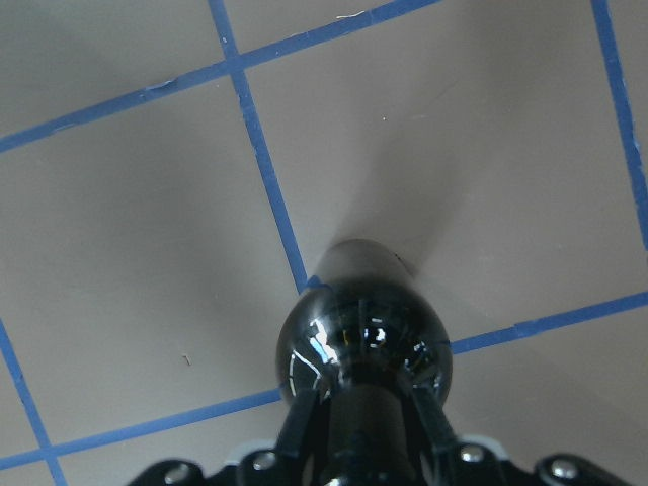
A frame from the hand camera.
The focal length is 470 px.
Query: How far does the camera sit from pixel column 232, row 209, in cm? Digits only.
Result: 33.7
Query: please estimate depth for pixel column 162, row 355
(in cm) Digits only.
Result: 35.8
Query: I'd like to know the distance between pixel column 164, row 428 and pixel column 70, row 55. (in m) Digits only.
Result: 0.287
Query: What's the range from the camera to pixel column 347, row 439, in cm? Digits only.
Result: 12.3
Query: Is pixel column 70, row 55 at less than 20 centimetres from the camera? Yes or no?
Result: No
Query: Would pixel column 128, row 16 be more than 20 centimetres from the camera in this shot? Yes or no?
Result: Yes
